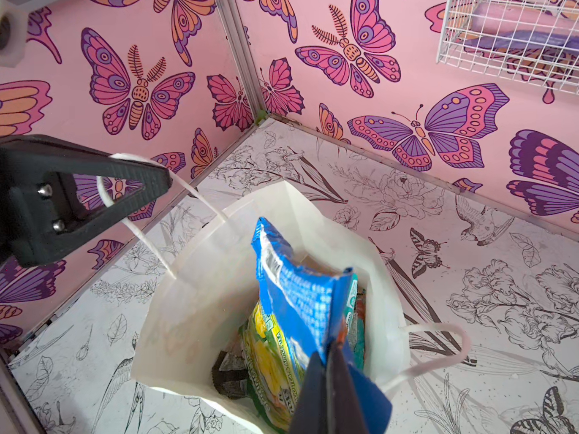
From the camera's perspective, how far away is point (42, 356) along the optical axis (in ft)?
1.845

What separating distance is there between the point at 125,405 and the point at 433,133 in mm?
693

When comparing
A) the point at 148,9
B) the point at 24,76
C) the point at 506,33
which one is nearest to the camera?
the point at 506,33

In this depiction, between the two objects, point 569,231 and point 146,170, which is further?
point 569,231

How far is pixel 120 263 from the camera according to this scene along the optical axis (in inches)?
25.08

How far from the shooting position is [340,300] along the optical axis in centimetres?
8.5

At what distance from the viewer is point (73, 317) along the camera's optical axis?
0.591 m

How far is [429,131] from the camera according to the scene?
21.44 inches

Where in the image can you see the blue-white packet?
(298, 299)

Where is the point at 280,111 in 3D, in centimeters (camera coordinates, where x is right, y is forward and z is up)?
(-2.1, 81.7, 28.4)

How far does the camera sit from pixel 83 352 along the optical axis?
549 millimetres

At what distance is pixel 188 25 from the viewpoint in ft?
2.029

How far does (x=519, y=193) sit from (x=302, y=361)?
607 millimetres

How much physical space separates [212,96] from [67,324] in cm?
53.4

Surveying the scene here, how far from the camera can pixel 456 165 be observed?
556 mm

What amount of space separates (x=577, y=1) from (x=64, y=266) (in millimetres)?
926

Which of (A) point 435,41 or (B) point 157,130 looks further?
(B) point 157,130

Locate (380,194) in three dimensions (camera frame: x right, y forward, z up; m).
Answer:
(0.200, 0.596, 0.046)
